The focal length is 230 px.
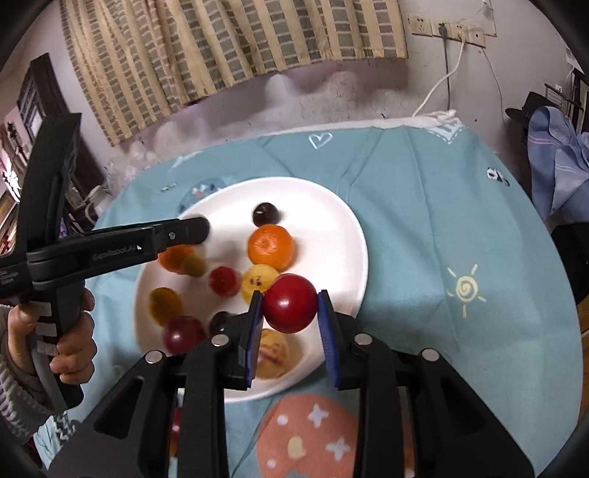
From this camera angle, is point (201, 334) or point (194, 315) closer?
point (201, 334)

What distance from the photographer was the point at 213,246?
10.47 inches

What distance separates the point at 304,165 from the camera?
33.0 cm

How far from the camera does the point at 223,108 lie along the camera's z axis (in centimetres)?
82.1

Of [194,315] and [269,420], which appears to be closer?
[269,420]

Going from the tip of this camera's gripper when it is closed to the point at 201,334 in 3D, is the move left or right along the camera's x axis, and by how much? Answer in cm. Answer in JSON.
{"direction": "left", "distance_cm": 7.6}

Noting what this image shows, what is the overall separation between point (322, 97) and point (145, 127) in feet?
2.933

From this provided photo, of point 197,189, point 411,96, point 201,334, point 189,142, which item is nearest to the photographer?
point 201,334

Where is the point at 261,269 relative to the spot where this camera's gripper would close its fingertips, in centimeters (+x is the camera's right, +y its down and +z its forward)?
(-2.6, -1.3, 5.1)

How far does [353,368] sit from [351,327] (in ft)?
0.072

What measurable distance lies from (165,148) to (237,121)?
1.465 ft

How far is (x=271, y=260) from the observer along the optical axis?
199 millimetres

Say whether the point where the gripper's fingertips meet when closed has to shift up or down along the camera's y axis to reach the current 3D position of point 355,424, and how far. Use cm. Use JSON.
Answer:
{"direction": "down", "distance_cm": 9.2}

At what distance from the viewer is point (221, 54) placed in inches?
21.06

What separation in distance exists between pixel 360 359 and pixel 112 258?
0.392 feet

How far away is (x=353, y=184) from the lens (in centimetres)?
26.6

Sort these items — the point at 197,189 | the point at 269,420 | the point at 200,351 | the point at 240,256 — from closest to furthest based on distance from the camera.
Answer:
the point at 200,351, the point at 269,420, the point at 240,256, the point at 197,189

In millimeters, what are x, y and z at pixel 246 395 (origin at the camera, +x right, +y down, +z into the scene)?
(-31, 105, 125)

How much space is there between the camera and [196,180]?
386 mm

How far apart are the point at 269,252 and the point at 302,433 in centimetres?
15.6

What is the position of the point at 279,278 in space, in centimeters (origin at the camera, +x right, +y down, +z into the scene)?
(-0.7, 2.1, 12.0)

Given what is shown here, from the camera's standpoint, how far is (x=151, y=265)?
245 millimetres

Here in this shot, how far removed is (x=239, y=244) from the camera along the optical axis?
257 mm

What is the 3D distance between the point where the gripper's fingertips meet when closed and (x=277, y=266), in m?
0.076

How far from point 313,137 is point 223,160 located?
179 mm

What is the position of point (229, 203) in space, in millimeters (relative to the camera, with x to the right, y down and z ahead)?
(-82, -48, 289)
